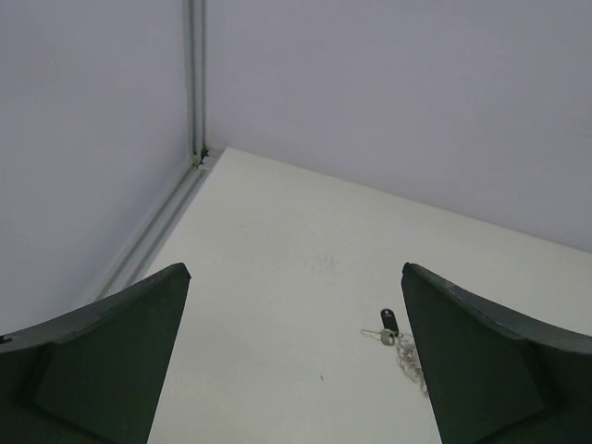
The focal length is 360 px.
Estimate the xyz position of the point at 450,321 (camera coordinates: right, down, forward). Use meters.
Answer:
(0.043, 0.027, 0.103)

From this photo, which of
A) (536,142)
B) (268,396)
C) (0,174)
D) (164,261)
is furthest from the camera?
(536,142)

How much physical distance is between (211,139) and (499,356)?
0.80m

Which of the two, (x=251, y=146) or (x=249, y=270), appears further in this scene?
(x=251, y=146)

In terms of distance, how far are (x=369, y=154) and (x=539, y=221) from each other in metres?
0.39

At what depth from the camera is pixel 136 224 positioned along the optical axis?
0.63 m

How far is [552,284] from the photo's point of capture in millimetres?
672

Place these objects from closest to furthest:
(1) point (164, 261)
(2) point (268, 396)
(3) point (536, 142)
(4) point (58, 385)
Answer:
1. (4) point (58, 385)
2. (2) point (268, 396)
3. (1) point (164, 261)
4. (3) point (536, 142)

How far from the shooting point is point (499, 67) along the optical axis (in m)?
0.58

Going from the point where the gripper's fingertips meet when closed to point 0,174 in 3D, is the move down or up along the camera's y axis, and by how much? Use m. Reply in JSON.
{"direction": "up", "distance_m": 0.068}

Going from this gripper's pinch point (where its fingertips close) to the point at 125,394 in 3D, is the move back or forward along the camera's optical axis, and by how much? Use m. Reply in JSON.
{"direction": "back", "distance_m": 0.054}

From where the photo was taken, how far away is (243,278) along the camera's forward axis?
22.40 inches

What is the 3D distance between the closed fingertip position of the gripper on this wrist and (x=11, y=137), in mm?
345

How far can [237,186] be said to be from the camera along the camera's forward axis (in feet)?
2.33

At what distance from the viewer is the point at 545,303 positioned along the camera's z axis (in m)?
0.64

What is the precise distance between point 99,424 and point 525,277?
29.82 inches

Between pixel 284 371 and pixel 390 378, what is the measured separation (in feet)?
0.49

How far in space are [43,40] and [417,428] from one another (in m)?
0.60

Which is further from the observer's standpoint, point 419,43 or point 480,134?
point 480,134

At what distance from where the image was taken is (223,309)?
0.53 metres

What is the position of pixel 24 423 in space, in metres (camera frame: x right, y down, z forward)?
(-0.049, 0.035, 0.064)

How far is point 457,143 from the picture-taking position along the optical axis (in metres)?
0.68

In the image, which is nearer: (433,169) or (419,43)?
(419,43)

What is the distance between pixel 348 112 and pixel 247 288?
0.38 m

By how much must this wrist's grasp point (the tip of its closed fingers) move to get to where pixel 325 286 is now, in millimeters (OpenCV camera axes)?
(45, 77, 435)

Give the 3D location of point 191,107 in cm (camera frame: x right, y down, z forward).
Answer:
(-21.6, -24.2, 73.0)

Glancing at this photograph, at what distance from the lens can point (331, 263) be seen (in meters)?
0.62
